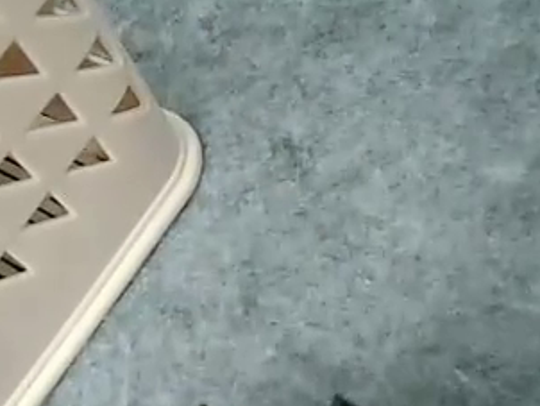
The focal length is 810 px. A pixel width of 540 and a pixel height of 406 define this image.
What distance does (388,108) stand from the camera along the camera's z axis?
0.19 metres

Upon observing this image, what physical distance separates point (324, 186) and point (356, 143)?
0.01m

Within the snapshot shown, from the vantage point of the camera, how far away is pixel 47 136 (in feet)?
0.52

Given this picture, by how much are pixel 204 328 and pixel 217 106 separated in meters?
0.06

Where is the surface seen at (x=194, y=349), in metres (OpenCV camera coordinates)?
(-0.017, 0.032, 0.177)

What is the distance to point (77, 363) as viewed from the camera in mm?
183

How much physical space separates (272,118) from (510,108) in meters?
0.06

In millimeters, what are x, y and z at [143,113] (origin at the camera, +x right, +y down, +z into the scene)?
(-27, -19, 178)

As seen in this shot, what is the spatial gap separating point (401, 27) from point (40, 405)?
0.12 meters

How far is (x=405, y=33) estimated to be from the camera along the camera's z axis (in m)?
0.20

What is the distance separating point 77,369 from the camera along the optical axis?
7.16 inches

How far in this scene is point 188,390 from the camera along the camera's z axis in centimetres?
17.3

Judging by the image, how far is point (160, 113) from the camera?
18.7 centimetres

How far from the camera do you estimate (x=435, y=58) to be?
0.644 ft

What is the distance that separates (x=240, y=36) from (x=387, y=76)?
0.04m

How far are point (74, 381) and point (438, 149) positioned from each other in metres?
0.10

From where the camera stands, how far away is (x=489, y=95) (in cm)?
18.7

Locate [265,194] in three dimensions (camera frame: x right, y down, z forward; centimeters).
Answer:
(-0.1, -0.2, 19.1)
